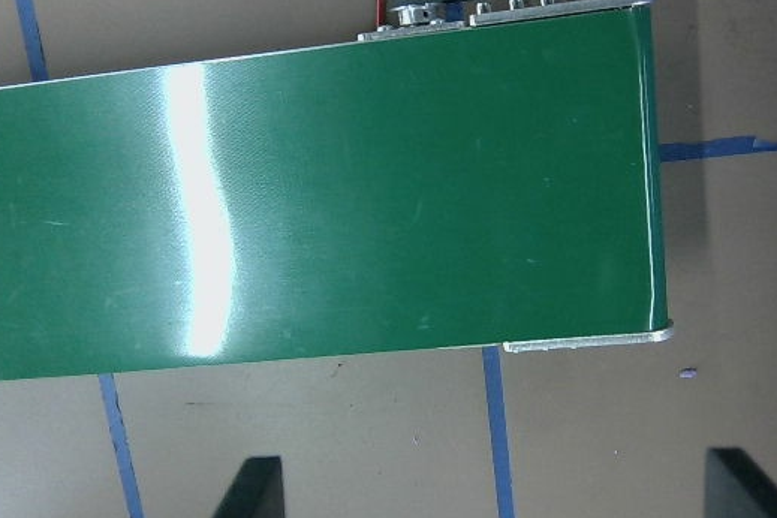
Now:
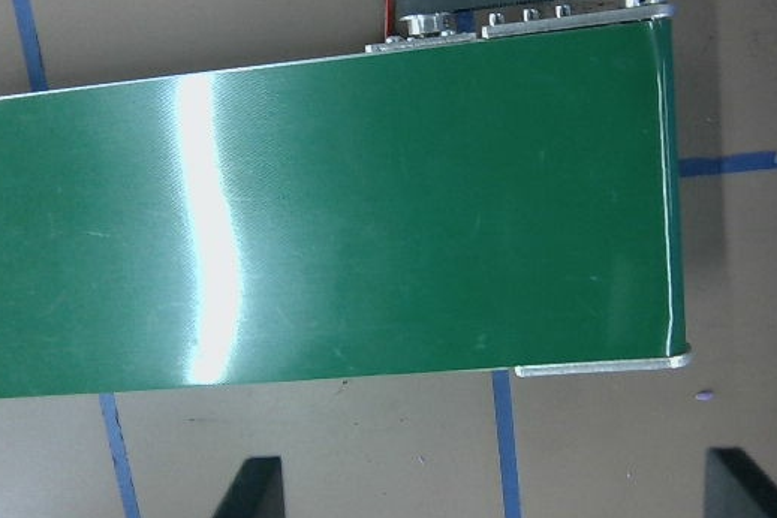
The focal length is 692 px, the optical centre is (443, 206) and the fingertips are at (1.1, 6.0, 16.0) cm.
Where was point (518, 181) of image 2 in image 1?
[506, 163]
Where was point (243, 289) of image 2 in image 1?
[235, 272]
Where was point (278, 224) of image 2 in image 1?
[270, 208]
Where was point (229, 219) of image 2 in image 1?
[221, 204]
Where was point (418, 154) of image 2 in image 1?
[408, 138]
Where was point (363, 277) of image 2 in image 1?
[354, 258]
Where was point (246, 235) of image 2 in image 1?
[238, 219]
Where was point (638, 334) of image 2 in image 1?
[622, 310]
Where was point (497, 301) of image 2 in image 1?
[486, 279]
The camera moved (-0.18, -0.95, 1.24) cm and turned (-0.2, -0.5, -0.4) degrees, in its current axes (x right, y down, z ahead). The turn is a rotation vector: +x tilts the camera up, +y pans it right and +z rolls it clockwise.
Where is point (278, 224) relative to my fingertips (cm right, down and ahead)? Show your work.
Match in image 1: (270, 208)
Lens distortion: small
With the camera's turn undone = (270, 208) rotated by (0.2, 0.5, 0.4) degrees = (276, 204)
Disparity in y = 204 - 224 = -20 px
Pixels from centre = 204 - 206 = -2 px
Depth = (focal length · move down - pixels from centre · move ahead) / disparity = (692 · (-0.95) - (-2) · 1.24) / (-20) = (-657.4 - (-2.48)) / (-20) = -654.92 / (-20) = 32.7 cm
Right of the camera = (x - centre x) · depth / focal length = (278 - 443) · 32.7 / 692 = -7.8 cm
Down from the camera = (y - centre y) · depth / focal length = (224 - 206) · 32.7 / 692 = 0.9 cm
From the fingertips = (right, down, depth) - fingertips = (-7.8, 0.9, 32.7) - (1.1, 6.0, 16.0) = (-8.9, -5.1, 16.7) cm
Between the fingers? no
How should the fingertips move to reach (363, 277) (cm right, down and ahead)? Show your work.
Match in image 1: (354, 258)
Lens distortion: small
With the camera's turn undone = (354, 258) rotated by (0.2, 0.5, 0.4) degrees = (360, 255)
Disparity in y = 255 - 277 = -22 px
Pixels from centre = 255 - 206 = 49 px
Depth = (focal length · move down - pixels from centre · move ahead) / disparity = (692 · (-0.95) - 49 · 1.24) / (-22) = (-657.4 - 60.76) / (-22) = -718.16 / (-22) = 32.6 cm
Right of the camera = (x - centre x) · depth / focal length = (363 - 443) · 32.6 / 692 = -3.8 cm
Down from the camera = (y - centre y) · depth / focal length = (277 - 206) · 32.6 / 692 = 3.3 cm
From the fingertips = (right, down, depth) - fingertips = (-3.8, 3.3, 32.6) - (1.1, 6.0, 16.0) = (-4.9, -2.7, 16.6) cm
Between the fingers? no
